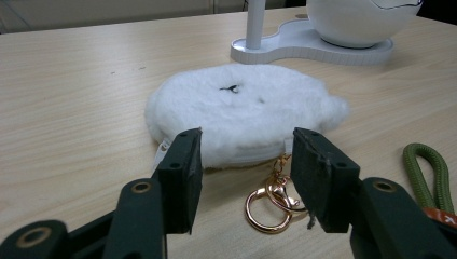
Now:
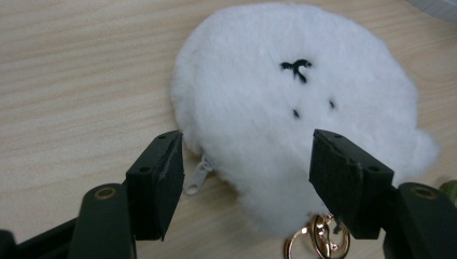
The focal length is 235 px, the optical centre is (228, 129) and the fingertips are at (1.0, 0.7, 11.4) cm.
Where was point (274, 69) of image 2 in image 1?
[212, 89]
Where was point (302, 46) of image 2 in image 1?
[231, 77]
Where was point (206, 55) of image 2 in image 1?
[165, 87]
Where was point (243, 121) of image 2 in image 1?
[191, 111]
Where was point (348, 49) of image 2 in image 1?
[267, 74]
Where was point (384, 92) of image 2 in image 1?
[298, 87]
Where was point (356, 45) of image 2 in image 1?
[272, 72]
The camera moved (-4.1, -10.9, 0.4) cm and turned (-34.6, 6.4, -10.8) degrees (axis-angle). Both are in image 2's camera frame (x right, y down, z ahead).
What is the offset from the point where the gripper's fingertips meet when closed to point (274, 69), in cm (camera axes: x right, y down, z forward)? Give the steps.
Match in image 1: (212, 89)
Lens distortion: small
Corrected for the turn = (212, 89) rotated by (34.6, -6.4, 10.8) degrees = (202, -108)
Parallax in y = -108 - 69 = -177 px
Pixels from centre = -108 - 129 = -237 px
Depth = (focal length × move down - pixels from centre × move ahead) / parallax = (235 × (-10.9) - (-237) × 0.4) / (-177) = (-2561.5 - (-94.8)) / (-177) = -2466.7 / (-177) = 13.9 cm
Right of the camera = (x - centre x) × depth / focal length = (274 - 228) × 13.9 / 235 = 2.7 cm
Down from the camera = (y - centre y) × depth / focal length = (69 - 129) × 13.9 / 235 = -3.5 cm
From the fingertips = (right, down, depth) - fingertips = (2.7, -3.5, 13.9) - (1.0, 0.7, 11.4) = (1.7, -4.2, 2.5) cm
Between the fingers? no
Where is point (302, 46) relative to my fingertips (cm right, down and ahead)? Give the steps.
Match in image 1: (231, 77)
Lens distortion: small
Corrected for the turn = (231, 77) rotated by (34.6, -6.4, 10.8) degrees = (231, -124)
Parallax in y = -124 - 46 = -170 px
Pixels from centre = -124 - 129 = -253 px
Depth = (focal length × move down - pixels from centre × move ahead) / parallax = (235 × (-10.9) - (-253) × 0.4) / (-170) = (-2561.5 - (-101.2)) / (-170) = -2460.3 / (-170) = 14.5 cm
Right of the camera = (x - centre x) × depth / focal length = (302 - 228) × 14.5 / 235 = 4.6 cm
Down from the camera = (y - centre y) × depth / focal length = (46 - 129) × 14.5 / 235 = -5.1 cm
From the fingertips = (right, down, depth) - fingertips = (4.6, -5.1, 14.5) - (1.0, 0.7, 11.4) = (3.6, -5.8, 3.1) cm
Between the fingers? no
